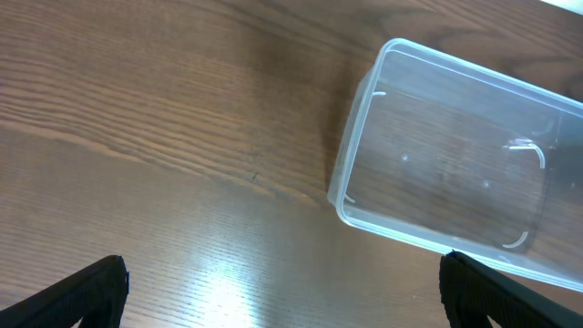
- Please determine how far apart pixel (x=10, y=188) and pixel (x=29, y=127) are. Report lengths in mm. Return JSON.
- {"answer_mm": 72}
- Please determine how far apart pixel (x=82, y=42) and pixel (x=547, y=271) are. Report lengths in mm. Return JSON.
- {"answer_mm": 668}
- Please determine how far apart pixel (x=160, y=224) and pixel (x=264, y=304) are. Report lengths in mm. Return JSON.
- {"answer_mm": 159}
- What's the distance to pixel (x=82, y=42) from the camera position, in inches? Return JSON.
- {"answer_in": 14}
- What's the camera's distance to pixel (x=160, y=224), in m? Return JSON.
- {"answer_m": 0.35}
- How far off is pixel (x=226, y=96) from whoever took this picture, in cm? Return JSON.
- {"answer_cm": 36}
